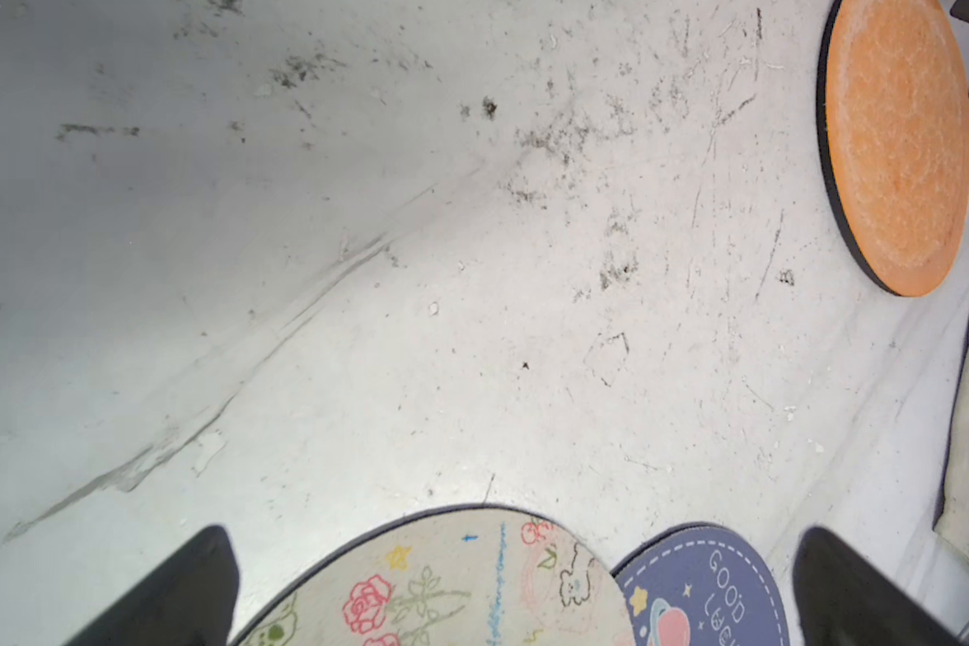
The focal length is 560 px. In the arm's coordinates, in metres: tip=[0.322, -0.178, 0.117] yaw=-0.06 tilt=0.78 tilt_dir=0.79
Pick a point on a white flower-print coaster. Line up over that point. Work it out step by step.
White flower-print coaster: at (456, 634)
Where the gripper would land: (358, 436)
Error right in the image ≈ 0.036 m
Error up in the image ≈ -0.068 m
Image right, in the arm's axes = (cos(yaw), sin(yaw)) = (cos(-0.06), sin(-0.06)) = (0.998, -0.060)
Image up, in the arm's axes = (-sin(yaw), cos(yaw)) = (0.060, 0.998)
Move = error right * image right + error up * image up = 0.036 * (0.998, -0.060) + (-0.068) * (0.060, 0.998) = (0.032, -0.070) m
Target = tip + move = (0.322, -0.178) + (0.032, -0.070) = (0.354, -0.248) m
Distance to move = sqrt(0.032^2 + (-0.070)^2) = 0.077 m
Lined up before moving (within 0.02 m)? 0.077 >= 0.02, so no
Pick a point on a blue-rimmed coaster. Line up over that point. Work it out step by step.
Blue-rimmed coaster: at (697, 586)
Where the gripper would land: (358, 436)
Error right in the image ≈ 0.160 m
Error up in the image ≈ -0.086 m
Image right, in the arm's axes = (cos(yaw), sin(yaw)) = (cos(-0.06), sin(-0.06)) = (0.998, -0.060)
Image up, in the arm's axes = (-sin(yaw), cos(yaw)) = (0.060, 0.998)
Move = error right * image right + error up * image up = 0.160 * (0.998, -0.060) + (-0.086) * (0.060, 0.998) = (0.155, -0.095) m
Target = tip + move = (0.322, -0.178) + (0.155, -0.095) = (0.477, -0.273) m
Distance to move = sqrt(0.155^2 + (-0.095)^2) = 0.182 m
Lined up before moving (within 0.02 m)? 0.182 >= 0.02, so no
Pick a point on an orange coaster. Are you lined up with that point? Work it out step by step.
Orange coaster: at (890, 84)
Where the gripper would land: (358, 436)
Error right in the image ≈ 0.350 m
Error up in the image ≈ 0.173 m
Image right, in the arm's axes = (cos(yaw), sin(yaw)) = (cos(-0.06), sin(-0.06)) = (0.998, -0.060)
Image up, in the arm's axes = (-sin(yaw), cos(yaw)) = (0.060, 0.998)
Move = error right * image right + error up * image up = 0.350 * (0.998, -0.060) + 0.173 * (0.060, 0.998) = (0.360, 0.152) m
Target = tip + move = (0.322, -0.178) + (0.360, 0.152) = (0.682, -0.026) m
Distance to move = sqrt(0.360^2 + 0.152^2) = 0.391 m
Lined up (within 0.02 m)? 0.391 >= 0.02, so no
